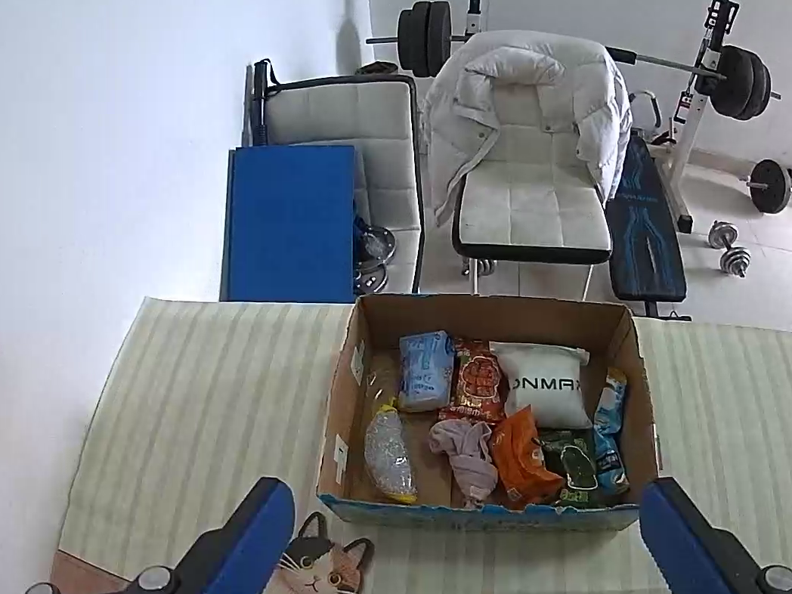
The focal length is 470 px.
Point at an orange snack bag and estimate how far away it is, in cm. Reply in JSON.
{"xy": [522, 458], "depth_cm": 48.4}
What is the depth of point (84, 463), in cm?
51.7
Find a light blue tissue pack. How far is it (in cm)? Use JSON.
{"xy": [425, 371], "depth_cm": 55.0}
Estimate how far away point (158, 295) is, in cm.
72.5
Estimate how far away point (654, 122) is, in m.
1.925
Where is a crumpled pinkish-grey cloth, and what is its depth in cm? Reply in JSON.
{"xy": [465, 453], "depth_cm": 50.6}
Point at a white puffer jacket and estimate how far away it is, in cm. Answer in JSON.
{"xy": [596, 103], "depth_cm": 117.6}
